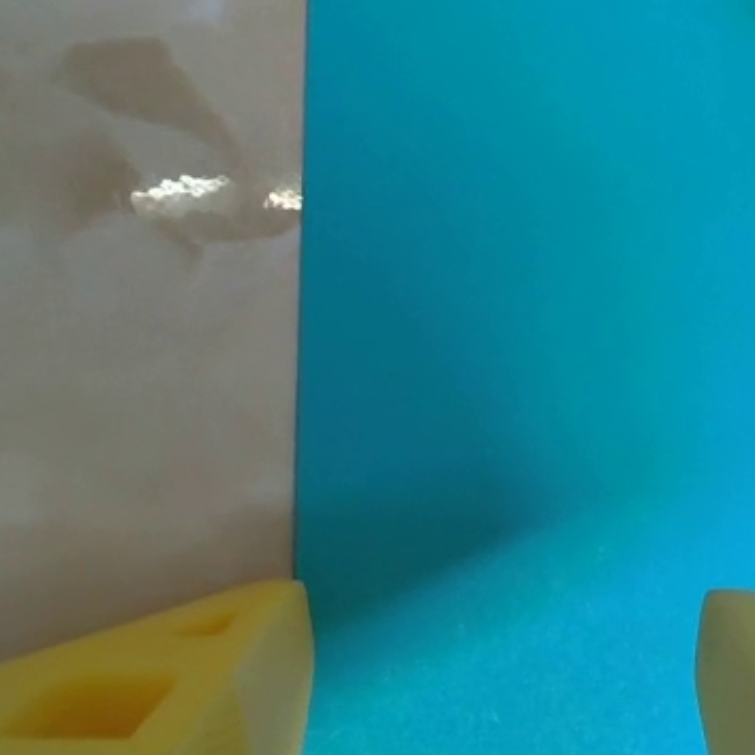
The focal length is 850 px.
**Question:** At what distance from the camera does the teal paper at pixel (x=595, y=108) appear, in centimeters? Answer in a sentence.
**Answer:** As far as I can tell, the teal paper at pixel (x=595, y=108) is 10.5 centimeters from the camera.

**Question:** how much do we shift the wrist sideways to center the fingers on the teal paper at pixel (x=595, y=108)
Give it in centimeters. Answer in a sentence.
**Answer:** The lateral offset of the teal paper at pixel (x=595, y=108) from the gripper fingertips is 1.1 centimeters to the right.

